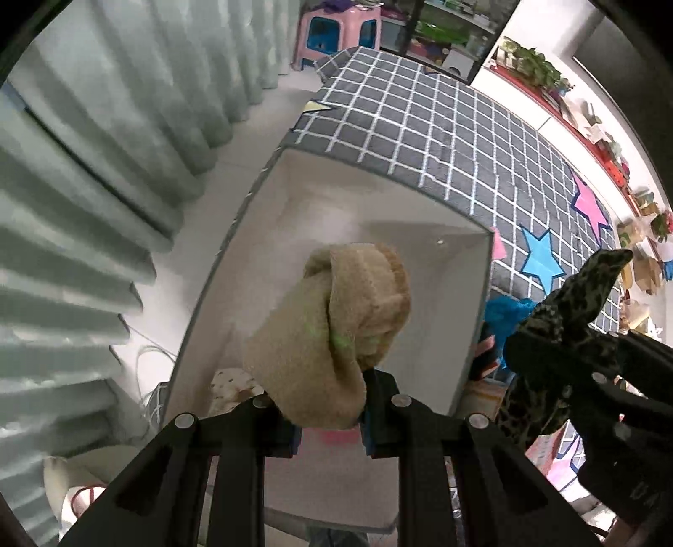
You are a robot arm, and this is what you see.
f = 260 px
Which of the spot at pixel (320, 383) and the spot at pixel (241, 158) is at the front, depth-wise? Closer: the spot at pixel (320, 383)
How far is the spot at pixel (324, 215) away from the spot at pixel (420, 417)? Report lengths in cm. Best guess: 23.9 centimeters.
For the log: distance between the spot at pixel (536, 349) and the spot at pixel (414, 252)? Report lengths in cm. approx 20.7 centimeters
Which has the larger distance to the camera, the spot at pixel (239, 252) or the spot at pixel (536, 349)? The spot at pixel (239, 252).
